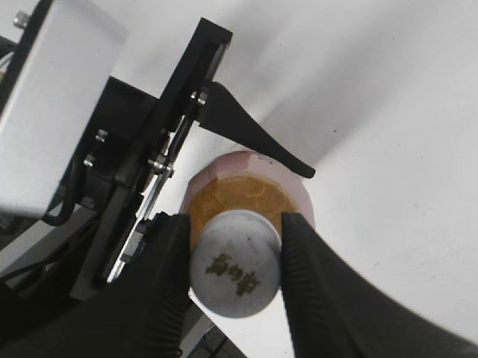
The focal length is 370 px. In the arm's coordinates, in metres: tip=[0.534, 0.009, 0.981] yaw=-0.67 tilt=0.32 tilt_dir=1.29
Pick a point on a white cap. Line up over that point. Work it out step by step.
White cap: at (236, 253)
Going straight down, the gripper lands at: (237, 242)
Gap right in the image ≈ 0.002 m
Gap up in the image ≈ 0.001 m
Image right, in the arm's axes = (cos(yaw), sin(yaw)) = (cos(-0.67), sin(-0.67)) = (0.784, -0.621)
Image up, in the arm's axes = (-sin(yaw), cos(yaw)) = (0.621, 0.784)
Move = gap right × image right + gap up × image up = 0.002 × (0.784, -0.621) + 0.001 × (0.621, 0.784) = (0.002, 0.000) m
Target = tip + move = (0.534, 0.009) + (0.002, 0.000) = (0.536, 0.009) m
Length of the move = √(0.002² + 0.000²) = 0.002 m
Lined up before the move (within 0.02 m)? 0.002 < 0.02, so yes
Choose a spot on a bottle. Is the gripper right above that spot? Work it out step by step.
Bottle: at (236, 199)
Going straight down, the gripper lands at: (237, 242)
Gap right in the image ≈ -0.003 m
Gap up in the image ≈ 0.009 m
Image right, in the arm's axes = (cos(yaw), sin(yaw)) = (cos(-0.67), sin(-0.67)) = (0.784, -0.621)
Image up, in the arm's axes = (-sin(yaw), cos(yaw)) = (0.621, 0.784)
Move = gap right × image right + gap up × image up = -0.003 × (0.784, -0.621) + 0.009 × (0.621, 0.784) = (0.003, 0.009) m
Target = tip + move = (0.534, 0.009) + (0.003, 0.009) = (0.537, 0.018) m
Length of the move = √(0.003² + 0.009²) = 0.009 m
Lined up (within 0.02 m)? 0.009 < 0.02, so yes
